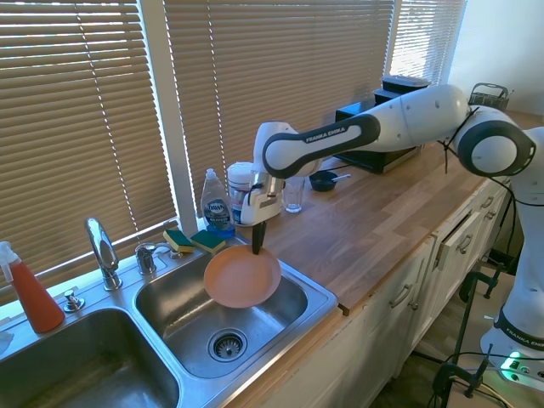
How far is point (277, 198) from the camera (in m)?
0.976
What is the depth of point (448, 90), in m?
0.661
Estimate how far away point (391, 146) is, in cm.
72.2
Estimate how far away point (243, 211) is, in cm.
83.4
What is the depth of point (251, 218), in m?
0.828
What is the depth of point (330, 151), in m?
0.715
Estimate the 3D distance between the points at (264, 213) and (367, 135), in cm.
33.7
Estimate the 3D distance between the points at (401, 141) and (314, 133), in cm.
18.1
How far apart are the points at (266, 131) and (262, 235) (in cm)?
27.7
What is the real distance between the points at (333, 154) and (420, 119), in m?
0.180
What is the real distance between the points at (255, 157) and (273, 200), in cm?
13.4
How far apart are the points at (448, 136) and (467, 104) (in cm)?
6.9
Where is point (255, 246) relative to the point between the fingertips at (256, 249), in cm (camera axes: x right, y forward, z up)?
-0.2, -0.9, 0.8
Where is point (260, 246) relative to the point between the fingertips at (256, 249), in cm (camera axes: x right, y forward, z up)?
1.2, -0.8, 0.8
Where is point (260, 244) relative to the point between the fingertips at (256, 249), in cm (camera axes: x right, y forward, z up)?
1.2, -1.2, 1.5
